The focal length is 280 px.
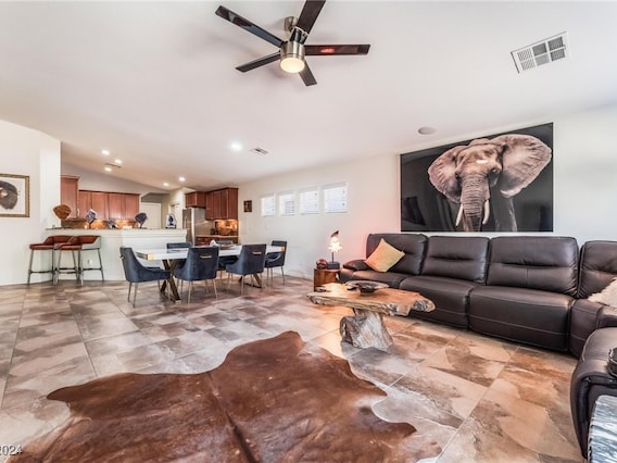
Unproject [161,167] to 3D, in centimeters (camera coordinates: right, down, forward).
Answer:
(-374, -162, 724)

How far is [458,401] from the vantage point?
5.99 feet

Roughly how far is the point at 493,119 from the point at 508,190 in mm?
905

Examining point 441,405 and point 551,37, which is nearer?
point 441,405

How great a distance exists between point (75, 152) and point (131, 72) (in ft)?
17.8

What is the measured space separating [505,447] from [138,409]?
204cm

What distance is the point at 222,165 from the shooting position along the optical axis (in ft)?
20.8

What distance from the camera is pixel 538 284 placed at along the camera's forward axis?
298 centimetres

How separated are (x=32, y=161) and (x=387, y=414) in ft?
25.0

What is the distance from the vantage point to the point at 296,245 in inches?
259

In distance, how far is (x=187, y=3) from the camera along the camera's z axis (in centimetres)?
220

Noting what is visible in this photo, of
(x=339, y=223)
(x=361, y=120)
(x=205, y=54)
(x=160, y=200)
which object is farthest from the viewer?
(x=160, y=200)

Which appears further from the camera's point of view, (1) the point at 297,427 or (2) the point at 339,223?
(2) the point at 339,223

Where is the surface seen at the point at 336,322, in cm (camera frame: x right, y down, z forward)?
(33, 107, 337)

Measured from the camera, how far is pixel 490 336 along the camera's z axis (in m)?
2.90

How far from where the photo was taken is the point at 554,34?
7.03ft

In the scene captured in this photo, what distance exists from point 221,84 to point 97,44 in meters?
1.16

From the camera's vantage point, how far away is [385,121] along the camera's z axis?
371cm

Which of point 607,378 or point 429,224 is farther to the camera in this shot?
point 429,224

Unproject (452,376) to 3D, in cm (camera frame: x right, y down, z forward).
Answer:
(108, 109, 213)

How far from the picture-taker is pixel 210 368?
2.25 meters

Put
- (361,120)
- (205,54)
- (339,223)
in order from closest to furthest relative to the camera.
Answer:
(205,54), (361,120), (339,223)

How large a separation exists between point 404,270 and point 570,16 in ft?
9.65
